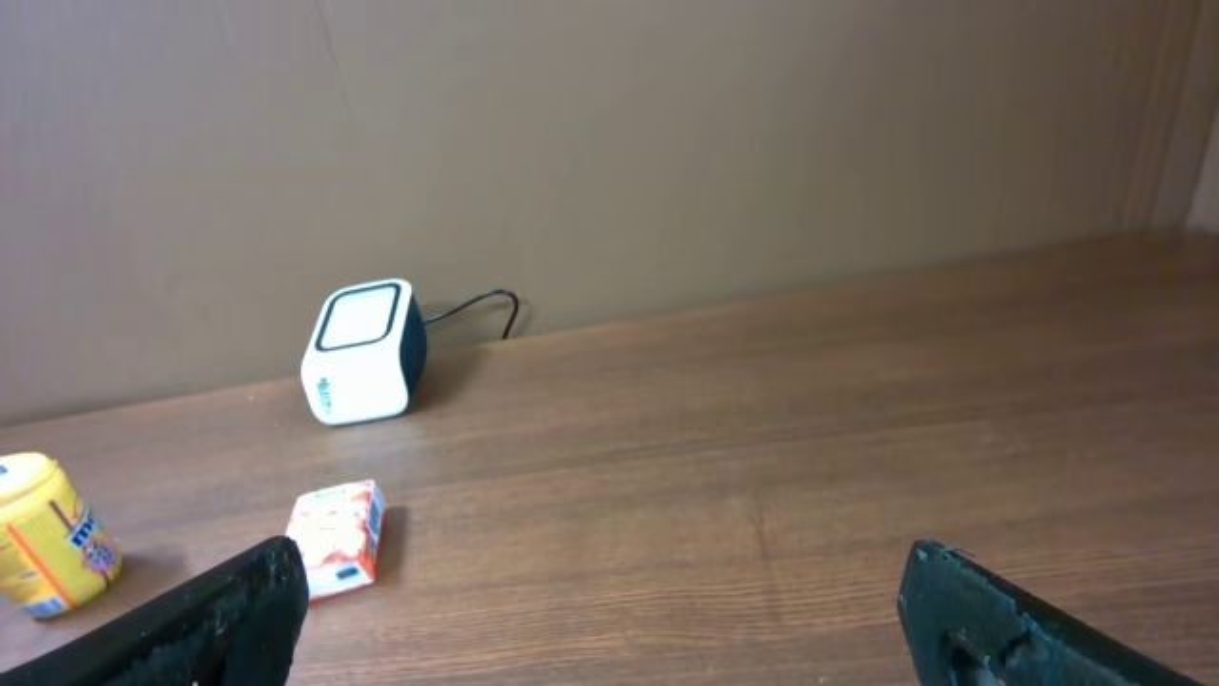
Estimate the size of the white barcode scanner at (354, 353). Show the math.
True size ≈ 10.7 cm
Opposite edges: (300, 363), (424, 342)
Apparent size = √((424 − 300)² + (363 − 342)²) = 126 px
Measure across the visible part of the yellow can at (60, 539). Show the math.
True size ≈ 8.9 cm
Opposite edges: (60, 469), (60, 612)
Apparent size = 612 − 469 = 143 px
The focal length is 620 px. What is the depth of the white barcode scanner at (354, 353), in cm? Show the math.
Depth = focal length × true size ÷ apparent size = 620 × 10.7 ÷ 126 = 52.7 cm
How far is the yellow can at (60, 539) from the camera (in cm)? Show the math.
Depth = focal length × true size ÷ apparent size = 620 × 8.9 ÷ 143 = 38.6 cm
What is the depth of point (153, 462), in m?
0.551
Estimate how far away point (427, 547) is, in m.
0.383
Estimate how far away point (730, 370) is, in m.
0.506
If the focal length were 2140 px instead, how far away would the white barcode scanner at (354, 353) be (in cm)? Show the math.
Depth = focal length × true size ÷ apparent size = 2140 × 10.7 ÷ 126 = 181.7 cm
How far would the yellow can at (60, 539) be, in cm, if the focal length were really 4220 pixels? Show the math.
Depth = focal length × true size ÷ apparent size = 4220 × 8.9 ÷ 143 = 262.6 cm
